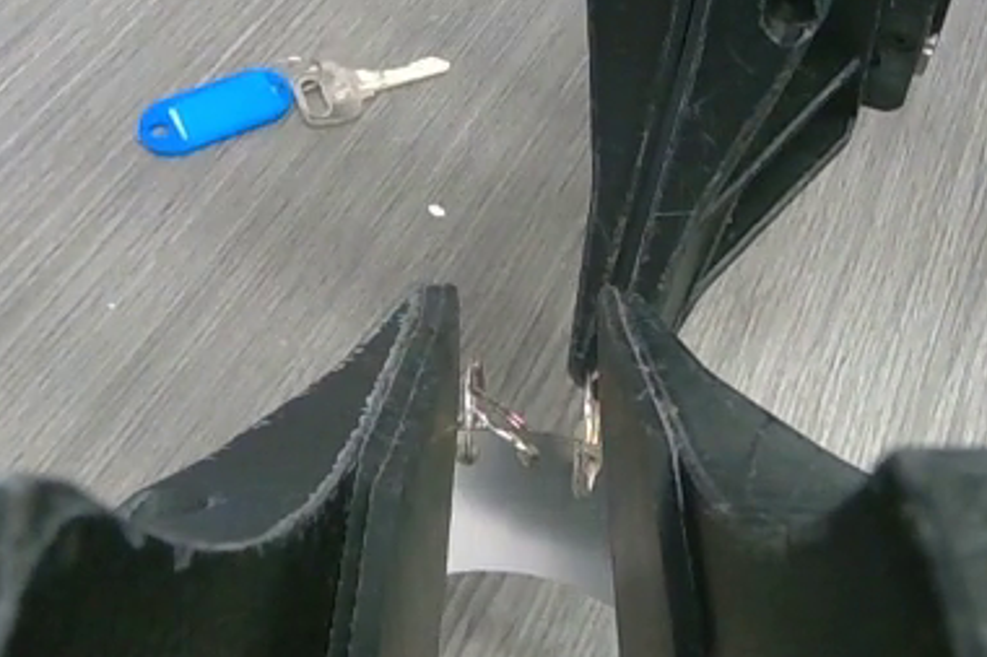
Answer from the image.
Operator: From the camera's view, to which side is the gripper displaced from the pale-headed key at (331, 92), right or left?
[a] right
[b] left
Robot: [a] right
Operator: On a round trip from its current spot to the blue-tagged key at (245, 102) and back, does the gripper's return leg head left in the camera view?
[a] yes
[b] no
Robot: [b] no
